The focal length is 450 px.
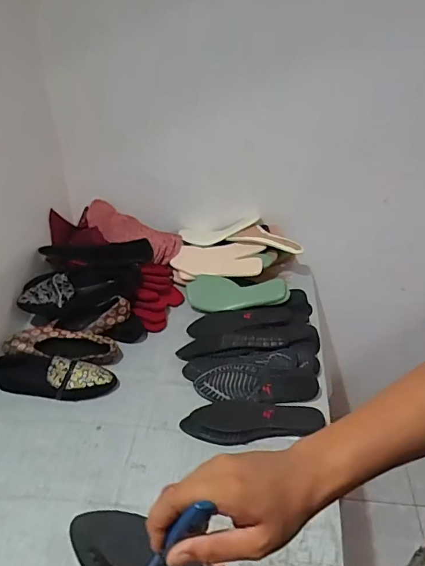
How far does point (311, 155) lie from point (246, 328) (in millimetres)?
424

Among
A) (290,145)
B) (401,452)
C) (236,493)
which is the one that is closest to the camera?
(236,493)

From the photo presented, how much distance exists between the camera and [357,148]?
1.018 m

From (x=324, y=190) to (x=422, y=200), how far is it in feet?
0.994

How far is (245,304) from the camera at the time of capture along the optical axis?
1.095 metres

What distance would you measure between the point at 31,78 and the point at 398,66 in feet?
2.680

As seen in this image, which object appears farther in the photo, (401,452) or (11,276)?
(11,276)

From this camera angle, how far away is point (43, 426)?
33.93 inches

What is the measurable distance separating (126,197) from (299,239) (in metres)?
0.525

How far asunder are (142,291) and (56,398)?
1.032 ft

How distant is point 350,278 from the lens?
143.4 centimetres

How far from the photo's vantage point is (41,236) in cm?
112.3

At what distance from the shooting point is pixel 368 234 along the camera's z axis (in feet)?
4.287

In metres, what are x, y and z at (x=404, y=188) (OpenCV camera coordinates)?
(0.511, -0.251, 1.170)

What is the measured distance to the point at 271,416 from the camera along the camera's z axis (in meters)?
0.842

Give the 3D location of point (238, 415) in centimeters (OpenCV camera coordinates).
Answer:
(5.0, 25.4, 85.2)

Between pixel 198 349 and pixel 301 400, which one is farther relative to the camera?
pixel 198 349

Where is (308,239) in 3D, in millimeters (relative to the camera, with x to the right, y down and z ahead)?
(285, -128, 1322)

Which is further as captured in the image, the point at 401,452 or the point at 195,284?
the point at 195,284

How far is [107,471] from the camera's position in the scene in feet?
2.577

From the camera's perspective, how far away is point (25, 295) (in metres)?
1.025

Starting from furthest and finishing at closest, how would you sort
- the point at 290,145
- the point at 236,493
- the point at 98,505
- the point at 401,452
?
the point at 290,145 → the point at 98,505 → the point at 401,452 → the point at 236,493

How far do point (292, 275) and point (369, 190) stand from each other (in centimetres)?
30.1
